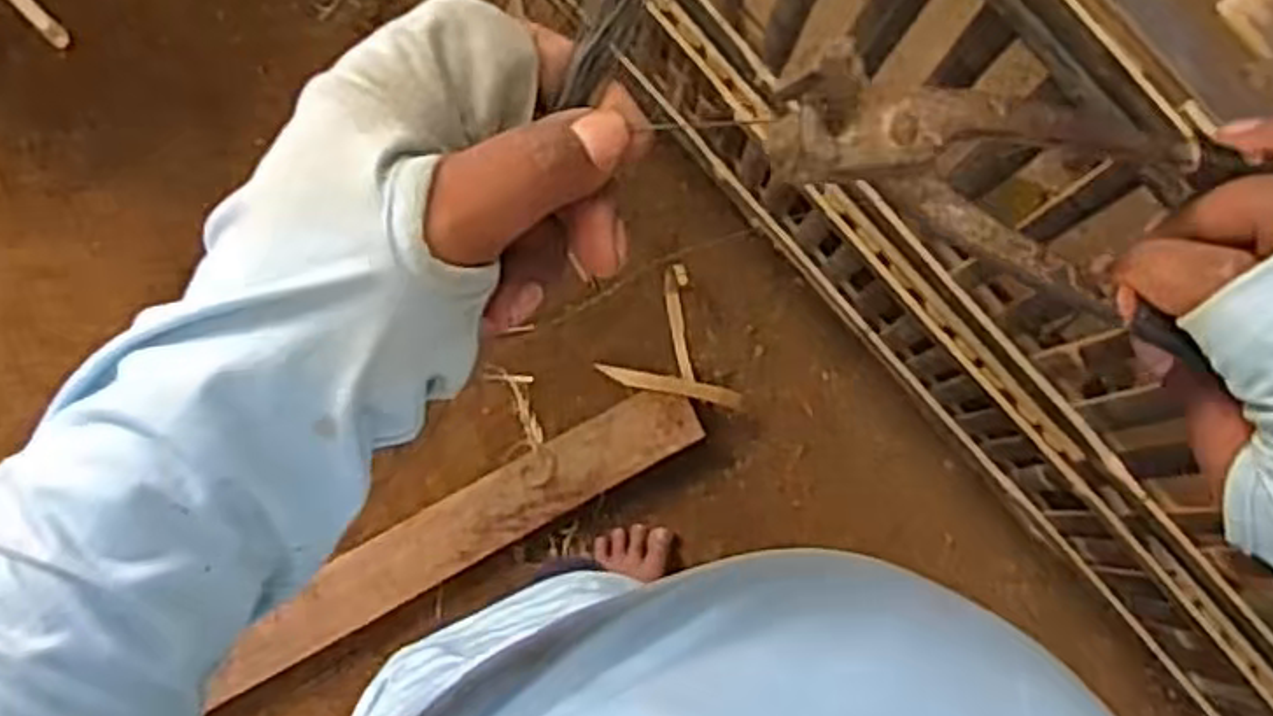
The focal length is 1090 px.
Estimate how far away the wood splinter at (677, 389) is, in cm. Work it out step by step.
Edge pixels: (597, 370), (742, 400)
Actual size ≈ 18.3 cm
Size in pixels = √((742 − 597)² + (400 − 370)²) = 148 px
Depth = focal length × actual size / size in pixels = 1090 × 18.3 / 148 = 134.8 cm
